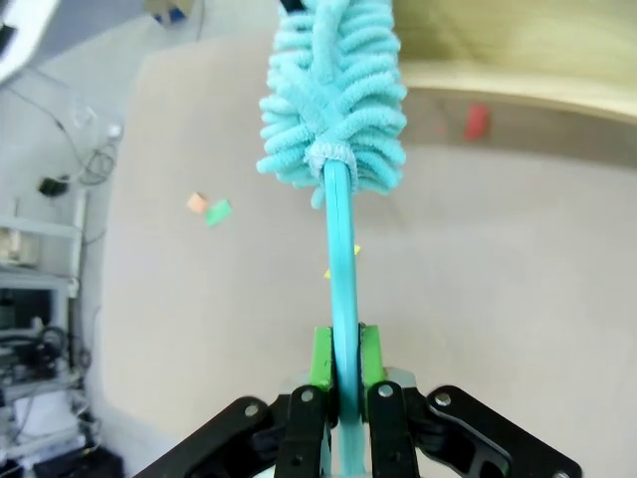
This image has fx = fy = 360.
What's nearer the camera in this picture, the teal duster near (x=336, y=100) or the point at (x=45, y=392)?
the teal duster near (x=336, y=100)

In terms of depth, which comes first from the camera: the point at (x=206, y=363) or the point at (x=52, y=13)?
the point at (x=206, y=363)

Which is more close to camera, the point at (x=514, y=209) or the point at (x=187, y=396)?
the point at (x=514, y=209)

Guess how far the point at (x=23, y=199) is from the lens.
around 192.5 cm

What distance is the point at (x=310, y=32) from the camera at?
around 13.7 cm

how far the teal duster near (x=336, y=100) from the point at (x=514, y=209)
around 30.6 cm

